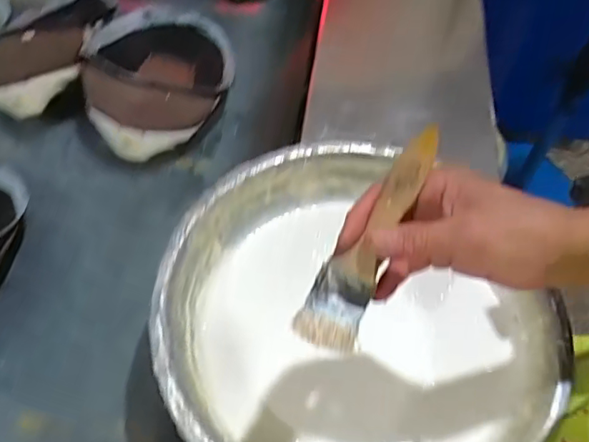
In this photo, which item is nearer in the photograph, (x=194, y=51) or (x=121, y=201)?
(x=121, y=201)

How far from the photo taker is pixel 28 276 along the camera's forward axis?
0.574 meters

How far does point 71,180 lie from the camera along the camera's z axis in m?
0.639

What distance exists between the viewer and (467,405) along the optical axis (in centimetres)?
44.1

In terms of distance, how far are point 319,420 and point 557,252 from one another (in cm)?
23.2

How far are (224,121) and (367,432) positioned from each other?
0.441m

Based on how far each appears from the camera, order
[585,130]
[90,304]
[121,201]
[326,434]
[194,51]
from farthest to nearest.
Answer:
[585,130] > [194,51] > [121,201] > [90,304] > [326,434]

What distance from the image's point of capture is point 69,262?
58.8 cm

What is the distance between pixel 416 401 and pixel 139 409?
0.248 meters

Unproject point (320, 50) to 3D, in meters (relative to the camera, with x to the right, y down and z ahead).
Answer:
(0.050, -0.329, 1.060)

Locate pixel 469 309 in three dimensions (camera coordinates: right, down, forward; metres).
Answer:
(0.158, 0.080, 0.497)

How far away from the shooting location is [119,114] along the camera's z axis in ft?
2.024

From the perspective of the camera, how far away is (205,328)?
0.477 m

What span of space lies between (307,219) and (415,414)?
20.5 cm

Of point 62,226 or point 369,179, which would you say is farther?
point 62,226

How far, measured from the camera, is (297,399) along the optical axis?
0.446 metres

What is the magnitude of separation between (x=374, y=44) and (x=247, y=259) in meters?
0.714

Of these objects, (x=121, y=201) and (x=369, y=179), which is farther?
(x=121, y=201)

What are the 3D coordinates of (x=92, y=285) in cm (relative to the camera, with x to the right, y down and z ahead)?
(-21.3, 6.7, 57.7)

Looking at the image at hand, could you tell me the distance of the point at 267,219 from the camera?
531mm

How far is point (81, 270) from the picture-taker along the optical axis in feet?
1.914

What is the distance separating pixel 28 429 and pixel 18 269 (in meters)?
0.172

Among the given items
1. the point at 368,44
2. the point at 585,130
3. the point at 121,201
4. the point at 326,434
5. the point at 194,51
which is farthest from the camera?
the point at 585,130
